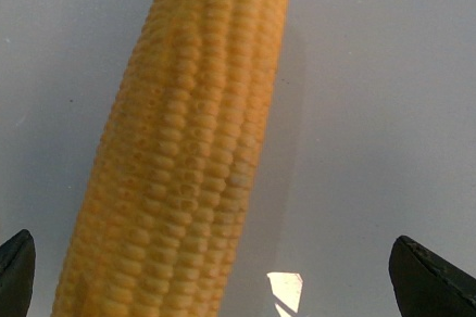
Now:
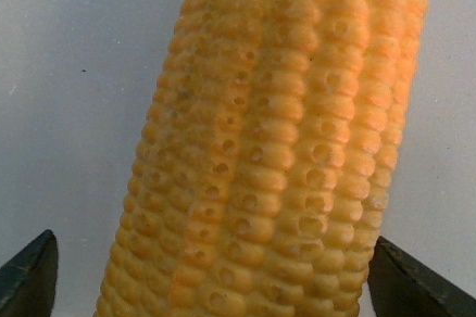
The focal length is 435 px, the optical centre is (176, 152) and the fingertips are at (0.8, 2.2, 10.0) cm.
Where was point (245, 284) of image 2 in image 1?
[149, 224]
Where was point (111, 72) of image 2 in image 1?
[89, 100]
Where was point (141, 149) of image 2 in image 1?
[99, 147]
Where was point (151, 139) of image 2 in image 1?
[104, 141]
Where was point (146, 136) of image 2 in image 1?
[102, 140]
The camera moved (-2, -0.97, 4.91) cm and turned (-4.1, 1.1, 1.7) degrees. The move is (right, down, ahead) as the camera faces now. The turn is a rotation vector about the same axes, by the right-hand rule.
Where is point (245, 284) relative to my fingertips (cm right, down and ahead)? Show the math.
Same point in image 1: (149, 224)
Lens distortion: small
With the camera's turn undone = (149, 224) rotated by (4.1, -1.1, -1.7) degrees = (143, 193)
Shift in x = 143 - 245 = -102 px
Pixels from centre = 143 - 176 = -33 px
Depth = (focal length · move right - pixels from centre · move ahead) / shift = (435 · (-2) - (-33) · 4.91) / (-102) = (-870 - (-162.03)) / (-102) = -707.97 / (-102) = 6.9 cm
Right of the camera = (x - centre x) · depth / focal length = (245 - 176) · 6.9 / 435 = 1.1 cm
Down from the camera = (y - centre y) · depth / focal length = (284 - 152) · 6.9 / 435 = 2.1 cm
From the fingertips = (right, down, depth) - fingertips = (1.1, 2.1, 6.9) - (0.8, 2.2, 10.0) = (0.3, -0.1, -3.1) cm
Between the fingers? maybe
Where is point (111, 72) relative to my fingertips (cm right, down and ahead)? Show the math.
Same point in image 1: (89, 100)
Lens distortion: small
With the camera's turn undone = (89, 100) rotated by (4.1, -1.1, -1.7) degrees = (77, 71)
Shift in x = 77 - 111 = -34 px
Pixels from centre = 77 - 176 = -99 px
Depth = (focal length · move right - pixels from centre · move ahead) / shift = (435 · (-2) - (-99) · 4.91) / (-34) = (-870 - (-486.09)) / (-34) = -383.91 / (-34) = 11.3 cm
Right of the camera = (x - centre x) · depth / focal length = (111 - 176) · 11.3 / 435 = -1.7 cm
Down from the camera = (y - centre y) · depth / focal length = (72 - 152) · 11.3 / 435 = -2.1 cm
From the fingertips = (right, down, depth) - fingertips = (-1.7, -2.1, 11.3) - (0.8, 2.2, 10.0) = (-2.5, -4.3, 1.3) cm
Between the fingers? no
